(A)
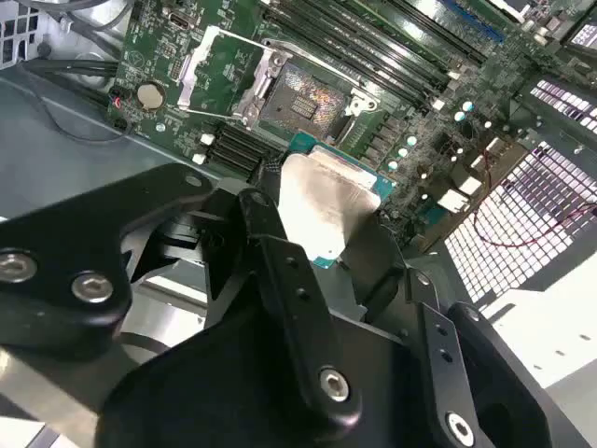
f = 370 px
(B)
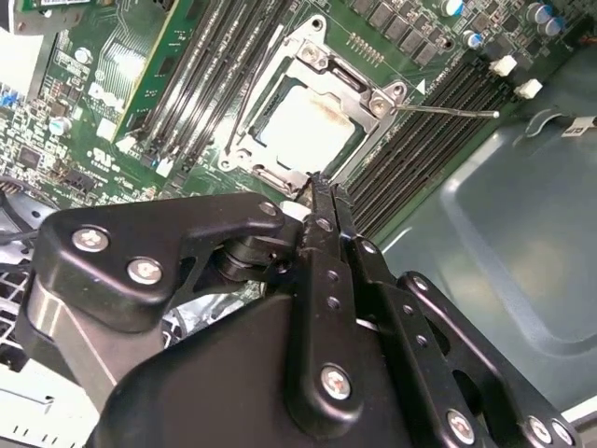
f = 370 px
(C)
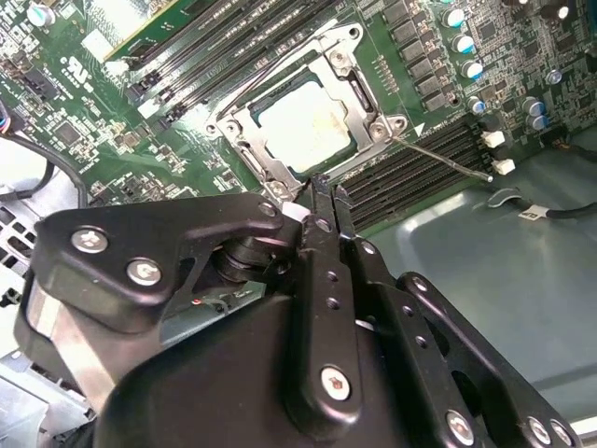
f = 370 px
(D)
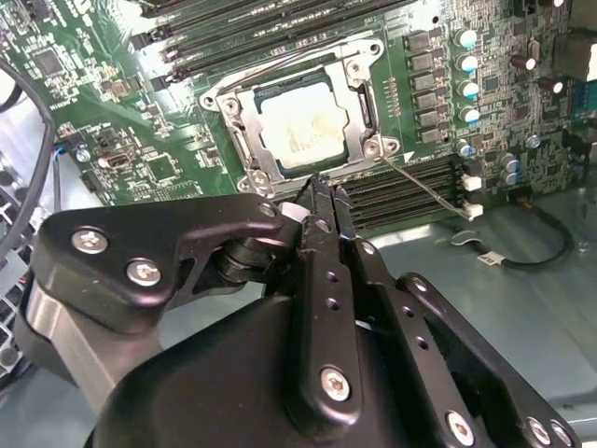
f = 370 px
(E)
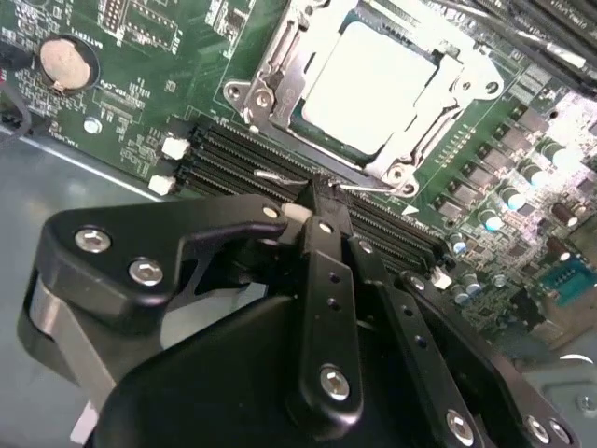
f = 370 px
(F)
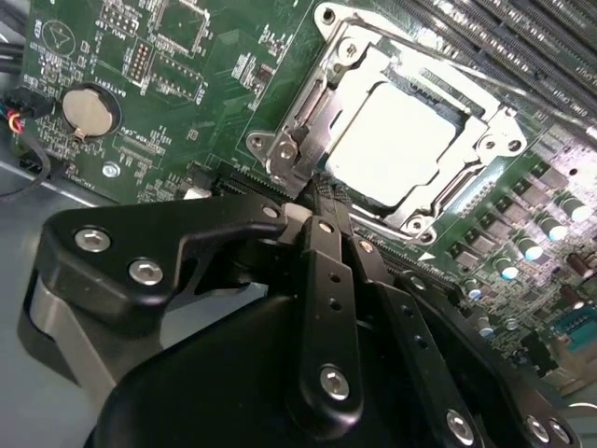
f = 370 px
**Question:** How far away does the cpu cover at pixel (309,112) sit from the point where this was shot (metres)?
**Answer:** About 0.146 m

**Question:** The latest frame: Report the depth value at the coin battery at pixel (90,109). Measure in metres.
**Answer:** About 0.149 m

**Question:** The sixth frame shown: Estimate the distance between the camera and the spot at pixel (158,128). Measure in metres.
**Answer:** About 0.158 m

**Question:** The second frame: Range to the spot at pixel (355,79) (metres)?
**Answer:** About 0.198 m

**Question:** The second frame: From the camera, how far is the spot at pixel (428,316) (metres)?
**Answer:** About 0.108 m

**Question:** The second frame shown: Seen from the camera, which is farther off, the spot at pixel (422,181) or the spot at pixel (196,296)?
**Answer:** The spot at pixel (422,181)

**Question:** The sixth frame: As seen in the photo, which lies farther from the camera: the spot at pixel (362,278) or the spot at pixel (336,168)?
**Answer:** The spot at pixel (336,168)

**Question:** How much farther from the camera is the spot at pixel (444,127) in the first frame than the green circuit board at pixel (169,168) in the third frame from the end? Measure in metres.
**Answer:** 0.079 m

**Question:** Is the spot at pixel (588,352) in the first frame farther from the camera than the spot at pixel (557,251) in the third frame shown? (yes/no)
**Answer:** Yes

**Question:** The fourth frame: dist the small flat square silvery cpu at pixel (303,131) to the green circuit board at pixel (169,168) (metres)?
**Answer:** About 0.088 m

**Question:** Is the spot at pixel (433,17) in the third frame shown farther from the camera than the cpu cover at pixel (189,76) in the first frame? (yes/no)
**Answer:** No

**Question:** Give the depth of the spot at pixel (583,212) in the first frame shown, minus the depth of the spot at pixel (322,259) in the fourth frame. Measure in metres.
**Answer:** 0.127 m

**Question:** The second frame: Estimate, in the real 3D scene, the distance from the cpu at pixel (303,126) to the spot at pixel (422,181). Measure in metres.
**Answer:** About 0.084 m

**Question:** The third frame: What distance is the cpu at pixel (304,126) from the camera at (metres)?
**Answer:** About 0.207 m

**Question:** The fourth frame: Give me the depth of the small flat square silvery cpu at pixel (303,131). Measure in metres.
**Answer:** About 0.209 m

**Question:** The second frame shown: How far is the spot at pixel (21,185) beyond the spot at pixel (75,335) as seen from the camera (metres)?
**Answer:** About 0.173 m

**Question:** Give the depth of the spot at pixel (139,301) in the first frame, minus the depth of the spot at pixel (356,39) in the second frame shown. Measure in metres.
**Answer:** 0.198 m

